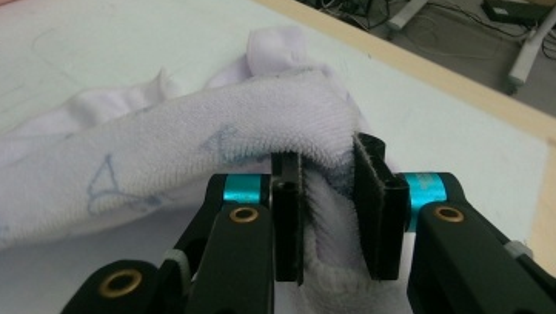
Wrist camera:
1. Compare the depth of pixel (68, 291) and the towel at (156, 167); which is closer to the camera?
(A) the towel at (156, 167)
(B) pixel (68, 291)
A
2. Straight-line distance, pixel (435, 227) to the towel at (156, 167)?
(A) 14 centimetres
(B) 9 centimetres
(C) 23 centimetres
B
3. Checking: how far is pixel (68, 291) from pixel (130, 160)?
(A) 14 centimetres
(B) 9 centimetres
A
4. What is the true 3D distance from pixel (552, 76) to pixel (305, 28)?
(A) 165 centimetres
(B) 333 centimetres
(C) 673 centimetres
A
